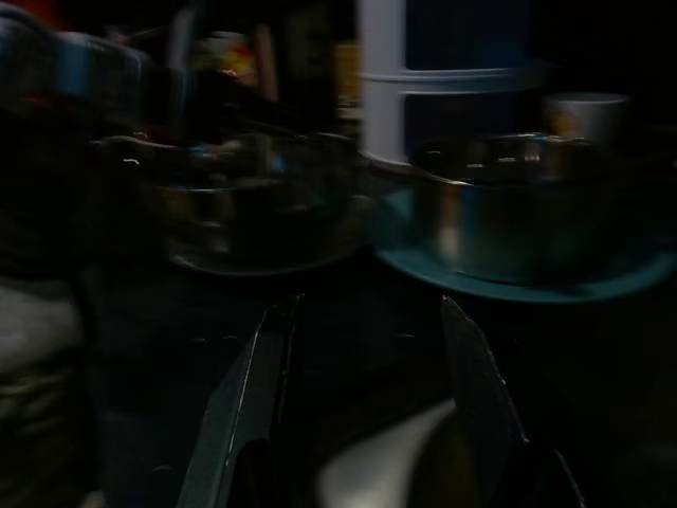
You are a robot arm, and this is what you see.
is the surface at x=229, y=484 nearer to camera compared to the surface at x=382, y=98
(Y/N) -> Y
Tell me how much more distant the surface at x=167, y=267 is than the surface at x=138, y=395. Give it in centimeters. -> 12.2 cm
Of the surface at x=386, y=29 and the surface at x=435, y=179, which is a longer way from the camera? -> the surface at x=386, y=29
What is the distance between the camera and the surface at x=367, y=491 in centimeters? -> 19.6 cm
